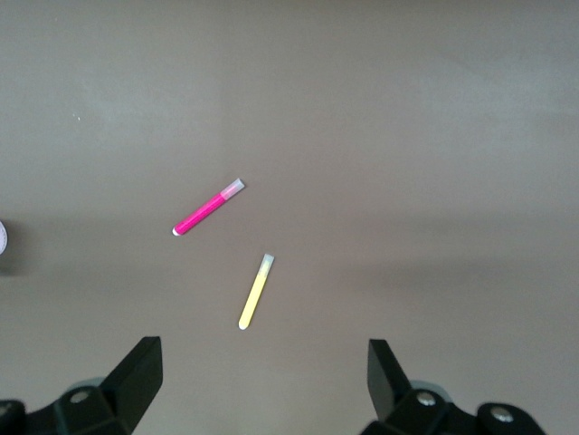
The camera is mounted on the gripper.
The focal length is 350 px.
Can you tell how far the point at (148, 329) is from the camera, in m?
0.585
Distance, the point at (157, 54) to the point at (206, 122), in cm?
11.7
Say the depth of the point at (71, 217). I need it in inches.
21.6
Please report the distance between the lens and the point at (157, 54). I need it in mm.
502
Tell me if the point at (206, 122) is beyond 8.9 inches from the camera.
yes
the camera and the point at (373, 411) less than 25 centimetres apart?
no
